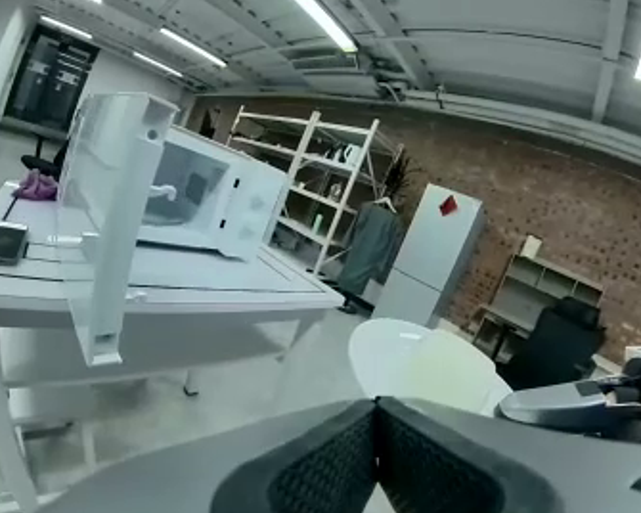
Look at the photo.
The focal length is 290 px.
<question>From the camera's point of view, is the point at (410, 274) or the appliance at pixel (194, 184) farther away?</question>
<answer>the point at (410, 274)</answer>
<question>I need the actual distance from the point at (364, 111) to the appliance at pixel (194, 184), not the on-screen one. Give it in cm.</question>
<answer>390.6 centimeters</answer>
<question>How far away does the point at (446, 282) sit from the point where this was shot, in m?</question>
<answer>2.366 meters</answer>
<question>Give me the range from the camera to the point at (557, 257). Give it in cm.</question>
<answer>223.8 centimeters</answer>
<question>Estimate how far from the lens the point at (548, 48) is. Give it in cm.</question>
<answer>157.6 centimeters</answer>
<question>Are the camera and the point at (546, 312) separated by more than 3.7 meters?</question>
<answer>no</answer>
